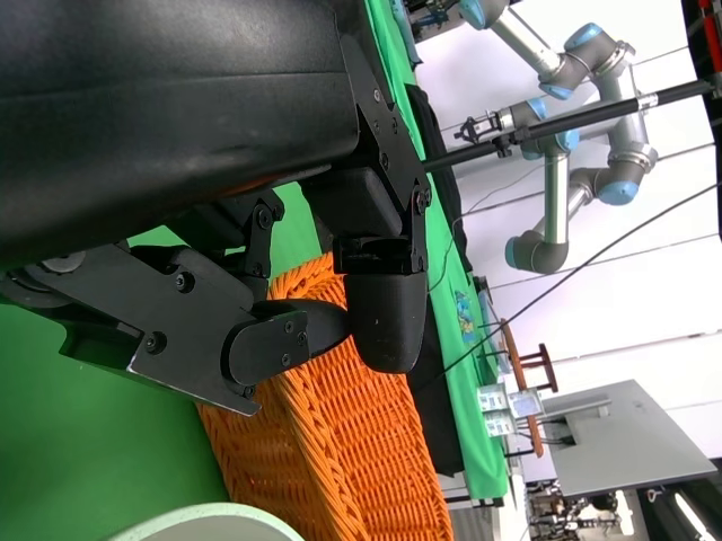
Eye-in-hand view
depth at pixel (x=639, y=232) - 1.75 m
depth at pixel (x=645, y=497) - 4.39 m
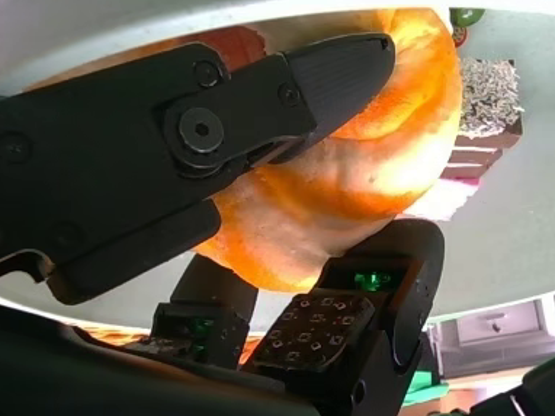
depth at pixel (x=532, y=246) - 0.20 m
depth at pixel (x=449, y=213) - 0.21 m
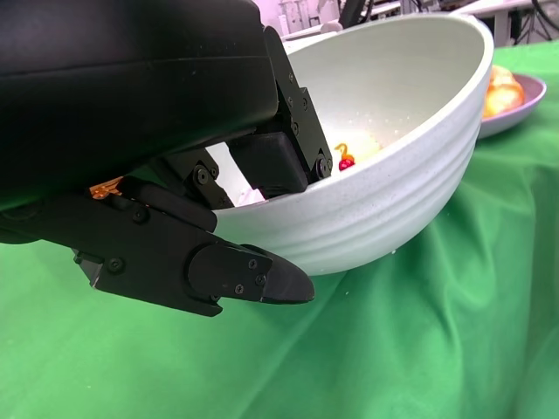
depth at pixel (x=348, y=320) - 0.18 m
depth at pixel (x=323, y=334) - 0.18 m
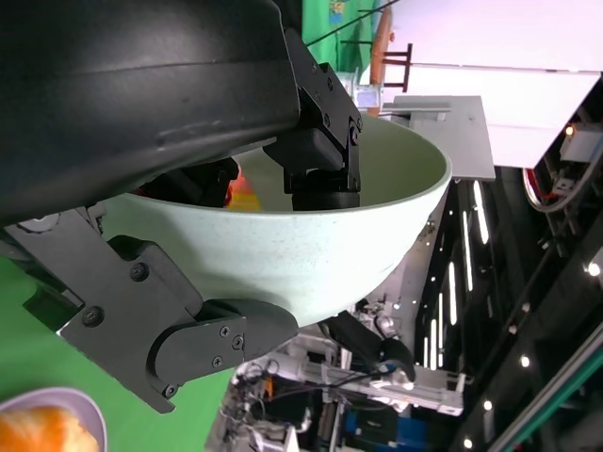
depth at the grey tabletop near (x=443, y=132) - 1.31 m
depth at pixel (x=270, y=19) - 0.09 m
